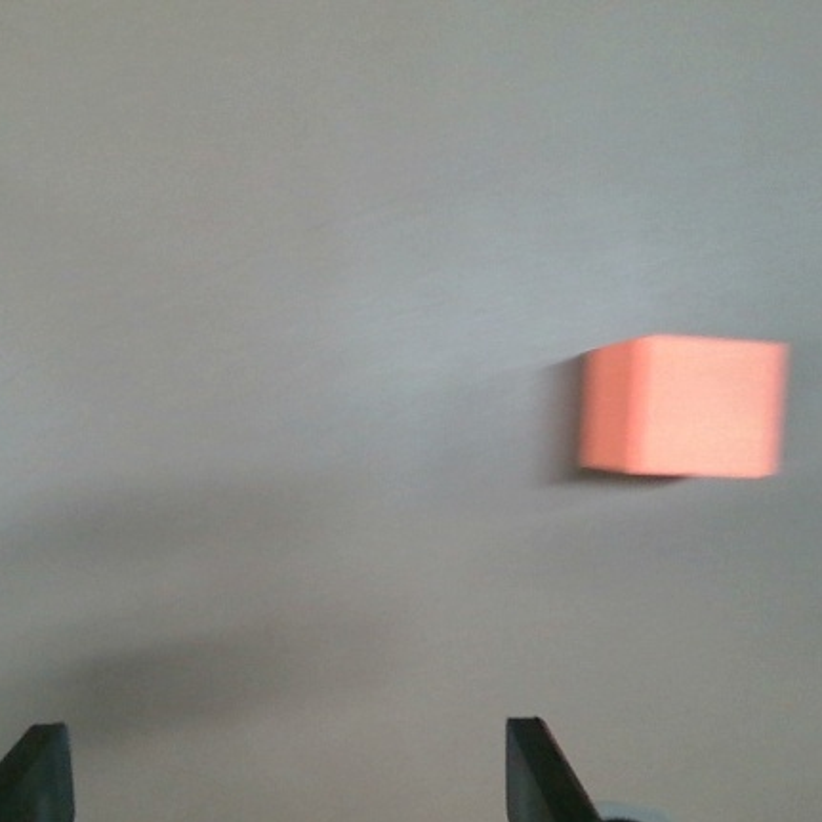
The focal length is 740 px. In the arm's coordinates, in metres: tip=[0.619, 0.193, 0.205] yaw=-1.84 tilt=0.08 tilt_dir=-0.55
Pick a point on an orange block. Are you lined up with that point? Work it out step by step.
Orange block: at (678, 409)
Spot straight below the gripper: (306, 562)
Offset right in the picture ≈ 0.162 m
Offset up in the picture ≈ 0.073 m
Picture right, in the arm's axes = (cos(yaw), sin(yaw)) = (cos(-1.84), sin(-1.84)) = (-0.266, -0.964)
Picture up, in the arm's axes = (-sin(yaw), cos(yaw)) = (0.964, -0.266)
Move = offset right × picture right + offset up × picture up = 0.162 × (-0.266, -0.964) + 0.073 × (0.964, -0.266) = (0.027, -0.176) m
Target = tip + move = (0.619, 0.193) + (0.027, -0.176) = (0.646, 0.017) m
Distance to move = √(0.027² + (-0.176)²) = 0.178 m
Lined up (within 0.02 m)? 0.178 ≥ 0.02, so no
